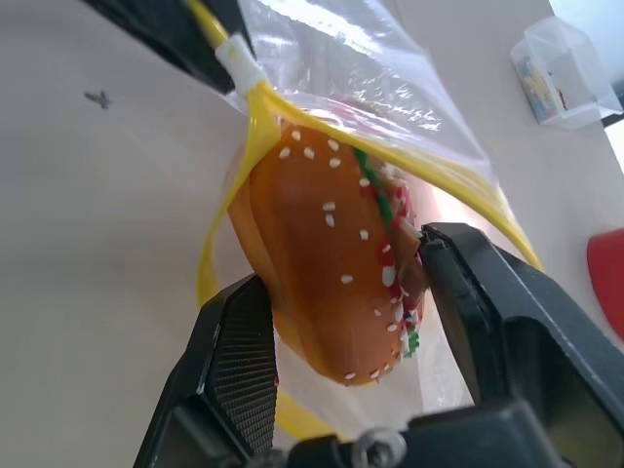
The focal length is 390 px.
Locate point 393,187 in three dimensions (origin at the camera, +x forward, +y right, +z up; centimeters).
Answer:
(9.5, 2.1, 1.1)

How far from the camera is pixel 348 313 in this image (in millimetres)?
92

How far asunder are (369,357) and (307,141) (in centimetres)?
5.6

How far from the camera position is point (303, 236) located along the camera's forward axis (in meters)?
0.088

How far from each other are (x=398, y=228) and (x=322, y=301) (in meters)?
0.026

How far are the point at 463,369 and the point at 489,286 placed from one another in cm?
1.9

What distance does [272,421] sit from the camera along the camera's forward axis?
8.3 centimetres

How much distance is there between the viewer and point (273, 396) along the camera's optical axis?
8.9cm

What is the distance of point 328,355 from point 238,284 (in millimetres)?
29

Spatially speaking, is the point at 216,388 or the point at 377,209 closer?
the point at 216,388

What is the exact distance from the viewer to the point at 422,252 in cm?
9.0

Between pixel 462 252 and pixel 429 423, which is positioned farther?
pixel 462 252

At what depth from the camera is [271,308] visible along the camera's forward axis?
0.104 metres

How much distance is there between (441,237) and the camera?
88 mm

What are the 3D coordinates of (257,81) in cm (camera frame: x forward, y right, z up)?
(8.7, -1.1, 3.5)

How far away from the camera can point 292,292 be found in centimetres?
9.1

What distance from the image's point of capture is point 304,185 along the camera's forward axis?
3.48 inches

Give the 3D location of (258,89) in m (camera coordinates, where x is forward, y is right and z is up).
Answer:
(0.087, -0.011, 0.033)

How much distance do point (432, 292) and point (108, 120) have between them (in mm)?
131

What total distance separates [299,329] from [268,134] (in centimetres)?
4.7

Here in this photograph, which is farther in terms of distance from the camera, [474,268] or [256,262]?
[256,262]
